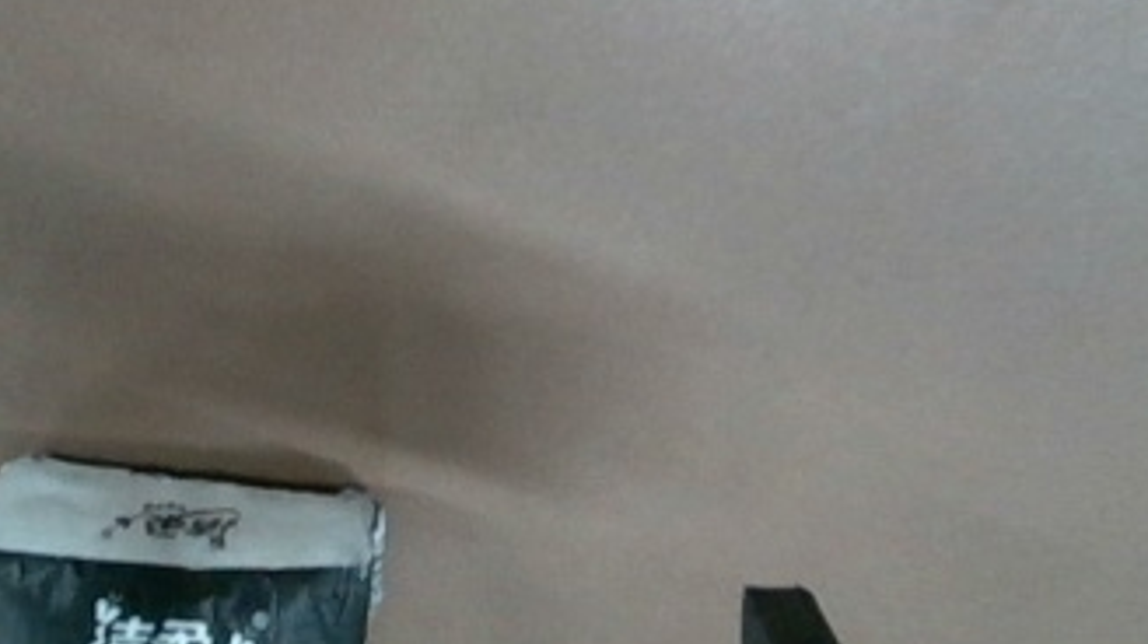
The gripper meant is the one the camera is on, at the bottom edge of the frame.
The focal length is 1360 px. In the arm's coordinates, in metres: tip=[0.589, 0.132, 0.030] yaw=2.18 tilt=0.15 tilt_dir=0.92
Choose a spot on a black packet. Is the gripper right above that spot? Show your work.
Black packet: at (162, 621)
Where the gripper would land: (357, 562)
Gap right in the image: about -0.024 m
Gap up in the image: about -0.003 m
Image right, in the arm's axes = (cos(yaw), sin(yaw)) = (cos(2.18), sin(2.18)) = (-0.572, 0.820)
Image up, in the arm's axes = (-sin(yaw), cos(yaw)) = (-0.820, -0.572)
Move = gap right * image right + gap up * image up = -0.024 * (-0.572, 0.820) + (-0.003) * (-0.820, -0.572) = (0.016, -0.018) m
Target = tip + move = (0.589, 0.132) + (0.016, -0.018) = (0.605, 0.114) m
Distance to move = sqrt(0.016^2 + (-0.018)^2) = 0.024 m
Lined up (within 0.02 m)? 0.024 >= 0.02, so no
